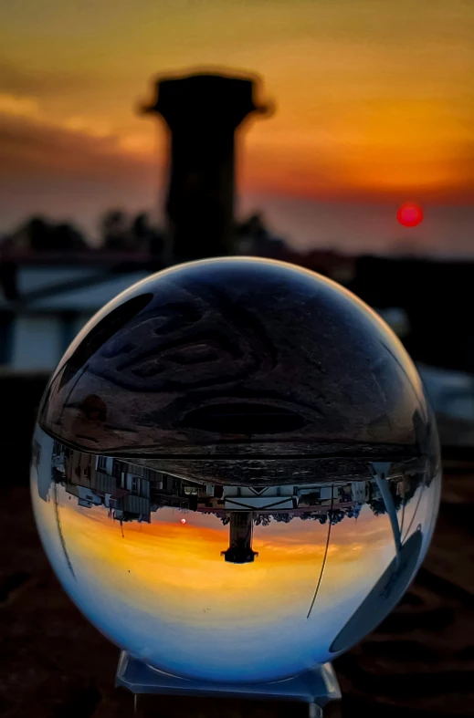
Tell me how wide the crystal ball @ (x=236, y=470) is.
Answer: around 80 mm
